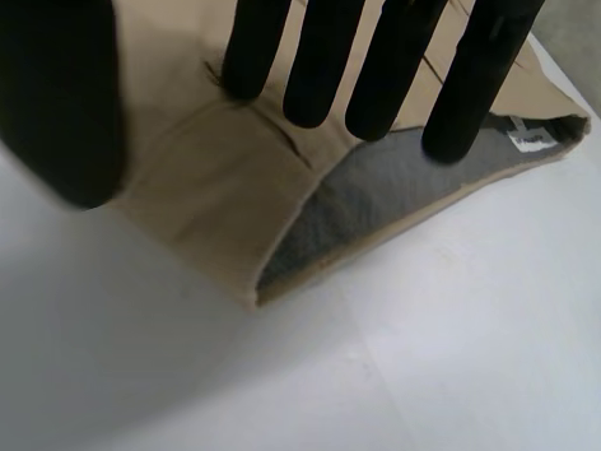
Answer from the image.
**The surface at x=349, y=358: less than 9 centimeters from camera? Yes or no?**
No

**What's the camera's distance to the surface at x=596, y=449? A rough figure will do.**
22 centimeters

**Using depth, how far is the surface at x=236, y=419 from the surface at x=596, y=449? A rough figure will do.**
17 centimeters

**How far apart, point to point, are the surface at x=362, y=447 and the surface at x=523, y=293? A rough figure will do.**
14 centimeters

**For this image, determine the depth of the surface at x=236, y=419. A rough figure will do.**
13 centimeters

